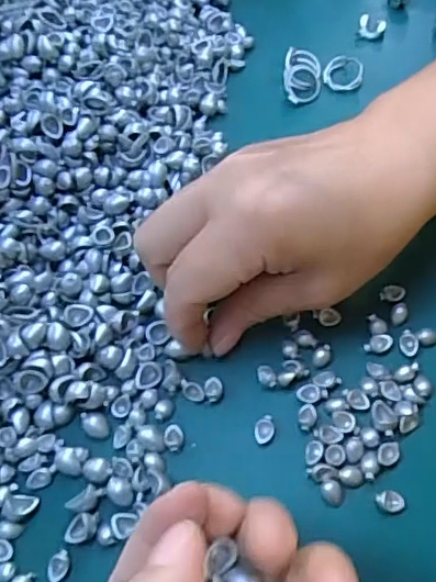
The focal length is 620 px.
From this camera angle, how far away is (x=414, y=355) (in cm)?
25.9

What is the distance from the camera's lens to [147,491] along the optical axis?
0.25 metres

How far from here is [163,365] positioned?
26.7 centimetres

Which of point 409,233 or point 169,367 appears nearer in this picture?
point 409,233

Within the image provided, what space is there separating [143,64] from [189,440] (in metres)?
0.20

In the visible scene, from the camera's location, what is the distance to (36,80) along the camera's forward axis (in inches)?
12.70

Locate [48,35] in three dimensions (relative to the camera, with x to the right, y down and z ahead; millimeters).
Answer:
(-89, -134, 322)

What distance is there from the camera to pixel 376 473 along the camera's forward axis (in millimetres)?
237

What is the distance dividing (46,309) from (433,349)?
169 mm

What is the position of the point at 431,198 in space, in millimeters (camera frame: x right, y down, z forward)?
(81, -35, 231)

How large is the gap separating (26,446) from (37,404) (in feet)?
0.06

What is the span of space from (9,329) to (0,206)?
2.51 inches

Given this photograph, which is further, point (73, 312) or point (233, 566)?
point (73, 312)

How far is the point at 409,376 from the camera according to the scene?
254 mm

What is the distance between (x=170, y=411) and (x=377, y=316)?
97 millimetres

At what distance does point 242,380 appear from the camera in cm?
26.4

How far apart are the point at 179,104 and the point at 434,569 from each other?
24.7 centimetres

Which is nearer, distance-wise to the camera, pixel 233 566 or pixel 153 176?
pixel 233 566

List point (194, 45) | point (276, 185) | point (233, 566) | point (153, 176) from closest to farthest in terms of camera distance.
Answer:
point (233, 566)
point (276, 185)
point (153, 176)
point (194, 45)

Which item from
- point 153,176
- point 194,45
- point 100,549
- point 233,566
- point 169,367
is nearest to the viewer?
point 233,566

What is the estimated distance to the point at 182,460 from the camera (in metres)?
0.25

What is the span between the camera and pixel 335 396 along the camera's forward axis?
0.835 feet

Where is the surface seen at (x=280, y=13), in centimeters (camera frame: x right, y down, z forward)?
(3.8, -16.8, 36.7)
